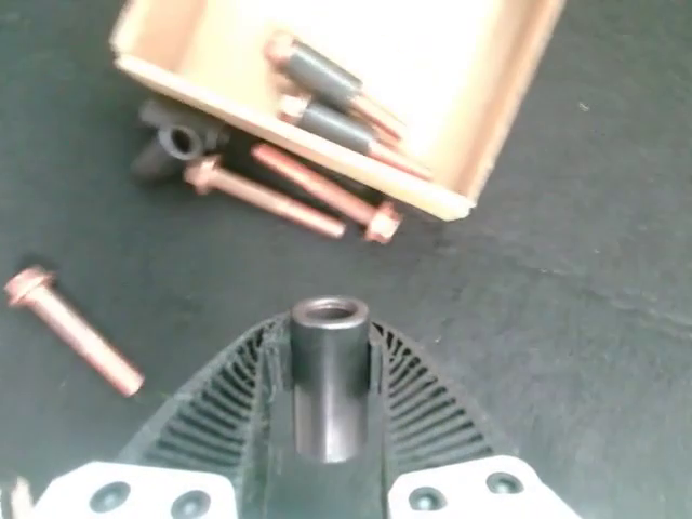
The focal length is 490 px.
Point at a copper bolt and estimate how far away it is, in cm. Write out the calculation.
Location: (29, 289)
Edges: (14, 277), (143, 378)
Size in the image = sqrt((143 - 14)^2 + (378 - 277)^2) = 164 px
True size: about 7.6 cm
Distance = focal length * true size / size in the image = 490 * 7.6 / 164 = 22.7 cm
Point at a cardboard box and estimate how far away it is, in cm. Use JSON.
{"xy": [450, 65], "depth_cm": 23.5}
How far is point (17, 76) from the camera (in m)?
0.24
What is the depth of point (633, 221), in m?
0.24
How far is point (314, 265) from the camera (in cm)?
23.7
